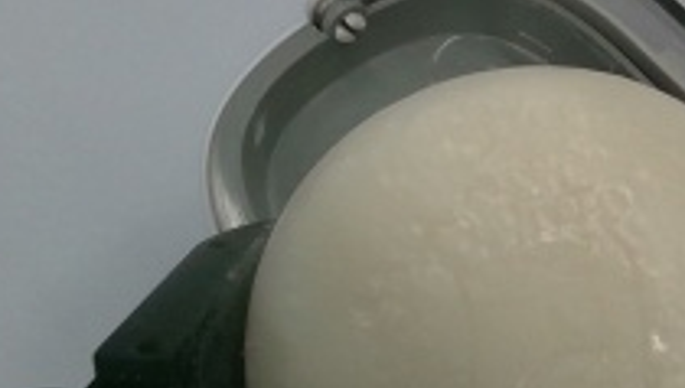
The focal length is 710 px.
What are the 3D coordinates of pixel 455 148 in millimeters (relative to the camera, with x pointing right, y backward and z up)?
(12, -73, 5)

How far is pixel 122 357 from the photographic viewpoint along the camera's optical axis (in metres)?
0.069

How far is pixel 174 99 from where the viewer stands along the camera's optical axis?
0.203 metres

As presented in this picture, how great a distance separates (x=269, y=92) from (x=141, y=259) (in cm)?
7.2

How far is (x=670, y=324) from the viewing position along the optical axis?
0.209 feet

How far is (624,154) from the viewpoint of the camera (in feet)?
0.229

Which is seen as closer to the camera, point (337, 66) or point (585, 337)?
point (585, 337)

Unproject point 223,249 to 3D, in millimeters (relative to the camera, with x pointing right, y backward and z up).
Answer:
(-14, -90, -7)

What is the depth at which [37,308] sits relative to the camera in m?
0.193

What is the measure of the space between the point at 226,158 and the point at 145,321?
66mm

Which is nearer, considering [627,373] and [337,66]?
[627,373]

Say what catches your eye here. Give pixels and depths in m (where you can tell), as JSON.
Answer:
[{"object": "smooth white egg-shaped ball", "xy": [543, 343], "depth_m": 0.066}, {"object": "small clear plastic container", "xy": [428, 37]}]

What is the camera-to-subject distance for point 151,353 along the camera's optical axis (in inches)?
2.75

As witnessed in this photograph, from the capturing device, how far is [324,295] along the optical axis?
0.244ft

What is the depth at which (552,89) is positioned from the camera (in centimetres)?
7.5

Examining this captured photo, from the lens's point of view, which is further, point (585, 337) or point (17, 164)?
point (17, 164)
